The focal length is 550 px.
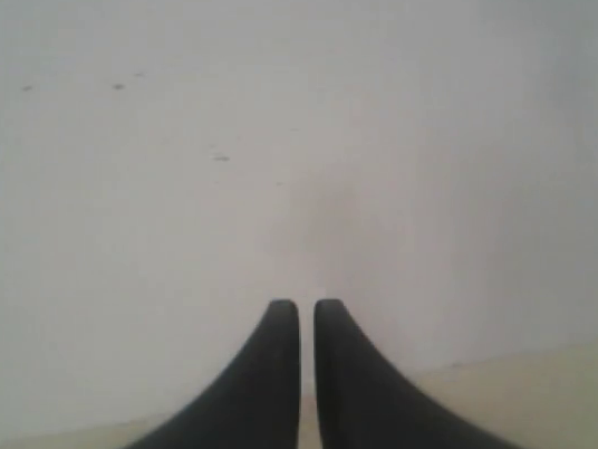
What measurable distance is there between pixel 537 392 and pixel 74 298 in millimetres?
528

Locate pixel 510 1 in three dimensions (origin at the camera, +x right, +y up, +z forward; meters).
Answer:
(0.224, 0.236, 0.579)

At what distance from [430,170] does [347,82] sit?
5.18 inches

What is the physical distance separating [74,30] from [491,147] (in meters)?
0.43

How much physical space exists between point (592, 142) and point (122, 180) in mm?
522

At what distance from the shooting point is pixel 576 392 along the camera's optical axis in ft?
2.16

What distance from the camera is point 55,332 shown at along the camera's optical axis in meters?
0.54

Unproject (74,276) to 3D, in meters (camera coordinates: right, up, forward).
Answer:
(-0.213, -0.049, 0.529)

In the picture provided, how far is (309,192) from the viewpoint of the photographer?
55.2 centimetres

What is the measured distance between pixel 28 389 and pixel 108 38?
341 mm

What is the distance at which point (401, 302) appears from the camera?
625 mm

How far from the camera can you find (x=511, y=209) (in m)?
0.63

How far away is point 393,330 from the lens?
25.17 inches

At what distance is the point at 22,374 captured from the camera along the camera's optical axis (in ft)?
1.77

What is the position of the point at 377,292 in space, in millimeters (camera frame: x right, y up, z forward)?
(87, -75, 608)

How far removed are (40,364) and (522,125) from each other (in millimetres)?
558

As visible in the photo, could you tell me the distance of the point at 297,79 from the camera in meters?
0.53

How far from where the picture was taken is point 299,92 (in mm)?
531
